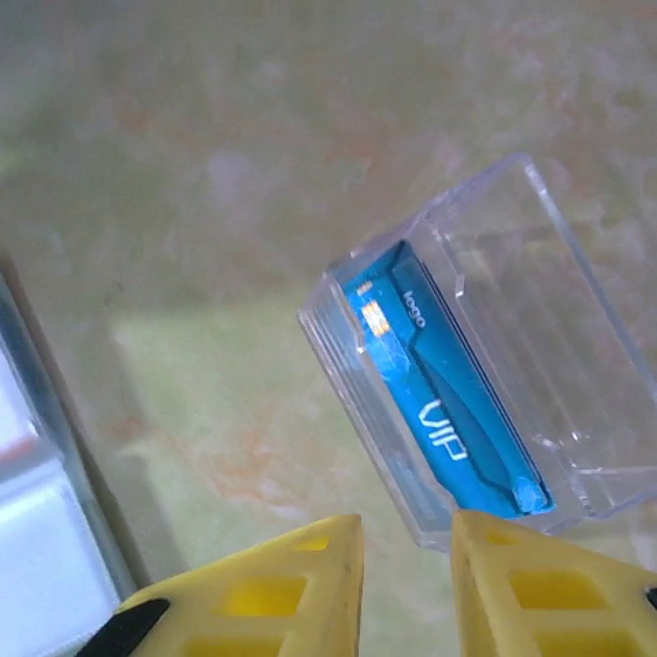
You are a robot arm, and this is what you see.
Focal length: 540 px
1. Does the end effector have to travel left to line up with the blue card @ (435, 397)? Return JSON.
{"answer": false}
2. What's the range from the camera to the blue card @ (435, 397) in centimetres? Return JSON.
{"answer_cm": 17.2}
